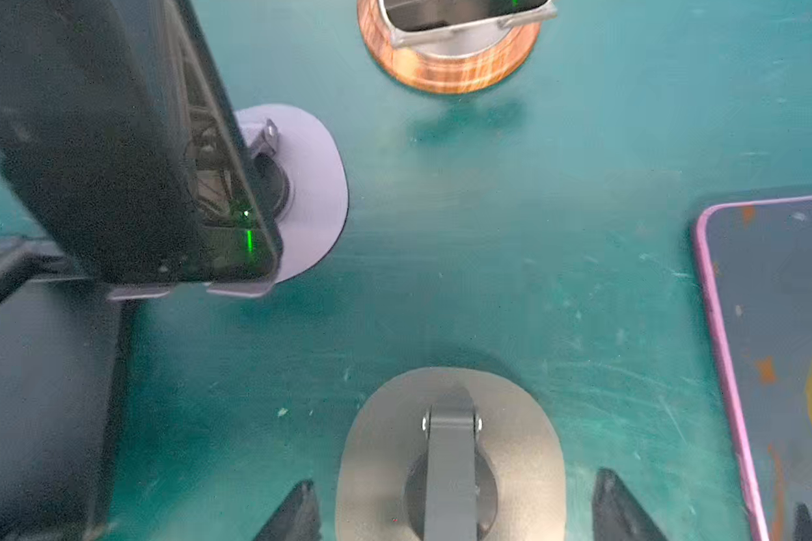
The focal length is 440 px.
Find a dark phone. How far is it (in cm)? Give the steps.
Location: (96, 168)
Edges: (7, 181), (146, 90)
Apparent size = √((146 - 7)² + (181 - 90)²) = 166 px
Actual size ≈ 4.3 cm
Distance = focal length · actual size / apparent size = 440 · 4.3 / 166 = 11.4 cm
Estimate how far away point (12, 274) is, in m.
0.159
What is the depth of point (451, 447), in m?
0.158
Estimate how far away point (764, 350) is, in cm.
18.0
